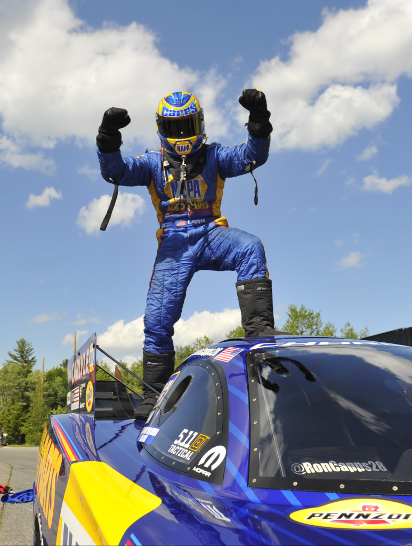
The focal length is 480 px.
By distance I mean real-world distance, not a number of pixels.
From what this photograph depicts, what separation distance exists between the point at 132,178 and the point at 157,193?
0.23 meters

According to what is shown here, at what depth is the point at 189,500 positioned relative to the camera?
3.98 ft

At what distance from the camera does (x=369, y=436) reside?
141 cm

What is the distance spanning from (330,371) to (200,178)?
2485 millimetres

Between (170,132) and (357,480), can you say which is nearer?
(357,480)

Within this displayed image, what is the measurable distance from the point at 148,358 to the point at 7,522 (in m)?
1.74

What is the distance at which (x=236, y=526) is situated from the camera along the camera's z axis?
1014mm

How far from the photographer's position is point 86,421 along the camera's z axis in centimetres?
260

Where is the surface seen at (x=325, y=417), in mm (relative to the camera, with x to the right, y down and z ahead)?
(362, 437, 1454)

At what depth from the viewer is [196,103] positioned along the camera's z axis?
380cm

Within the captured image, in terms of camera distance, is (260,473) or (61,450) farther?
(61,450)

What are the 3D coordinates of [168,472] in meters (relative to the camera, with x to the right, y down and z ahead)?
(-0.12, 0.62, 1.49)

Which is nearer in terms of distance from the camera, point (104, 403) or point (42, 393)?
point (104, 403)

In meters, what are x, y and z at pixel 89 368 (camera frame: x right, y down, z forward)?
(-0.76, 0.62, 3.12)

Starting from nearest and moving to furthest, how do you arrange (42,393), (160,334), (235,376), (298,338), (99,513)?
(99,513) → (235,376) → (298,338) → (160,334) → (42,393)

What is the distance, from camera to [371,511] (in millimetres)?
1083

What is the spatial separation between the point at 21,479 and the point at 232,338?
5485mm

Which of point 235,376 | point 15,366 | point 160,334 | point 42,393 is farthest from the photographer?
point 15,366

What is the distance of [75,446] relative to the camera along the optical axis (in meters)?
1.96

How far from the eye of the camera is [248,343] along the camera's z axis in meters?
1.89

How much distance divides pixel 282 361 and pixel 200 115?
268cm

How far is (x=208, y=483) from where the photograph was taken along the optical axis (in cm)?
131

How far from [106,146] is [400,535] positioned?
3.33 meters
